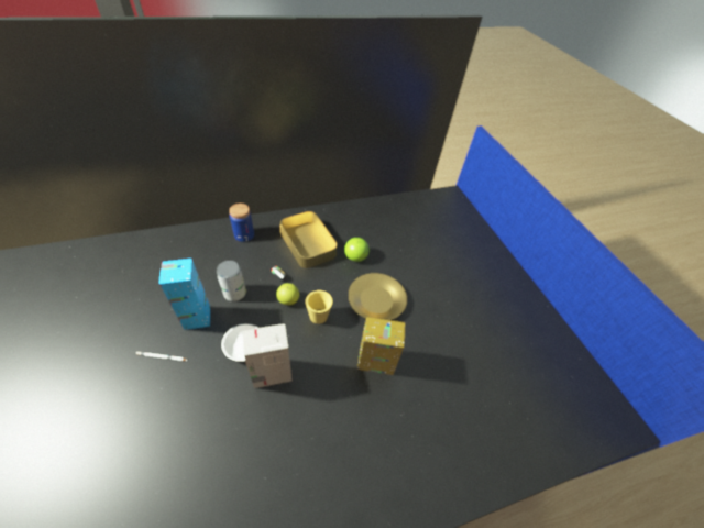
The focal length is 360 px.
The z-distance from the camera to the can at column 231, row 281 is 102.9 centimetres.
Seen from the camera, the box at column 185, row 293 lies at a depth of 91.2 centimetres.
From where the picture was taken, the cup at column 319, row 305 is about 109.4 centimetres away.
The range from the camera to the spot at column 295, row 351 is 101.4 centimetres.
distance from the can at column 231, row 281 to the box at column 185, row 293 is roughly 14.3 centimetres
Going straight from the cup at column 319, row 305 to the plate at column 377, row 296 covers 19.3 centimetres.
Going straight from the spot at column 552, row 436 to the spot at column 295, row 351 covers 70.5 centimetres.
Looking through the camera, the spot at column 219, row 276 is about 102.0 centimetres away.
